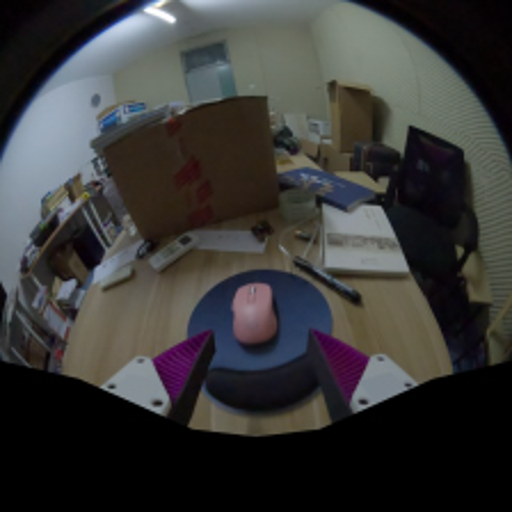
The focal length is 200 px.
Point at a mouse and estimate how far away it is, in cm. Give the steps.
Pixel: (254, 323)
Edges: (234, 315), (273, 312)
Size in pixels = √((273 - 234)² + (315 - 312)²) = 39 px
Physical size ≈ 5.4 cm
Distance = focal length × physical size / size in pixels = 200 × 5.4 / 39 = 27.7 cm
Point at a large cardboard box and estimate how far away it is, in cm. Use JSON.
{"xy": [211, 163], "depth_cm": 42.7}
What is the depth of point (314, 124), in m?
2.517
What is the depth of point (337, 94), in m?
1.317
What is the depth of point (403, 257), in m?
0.322
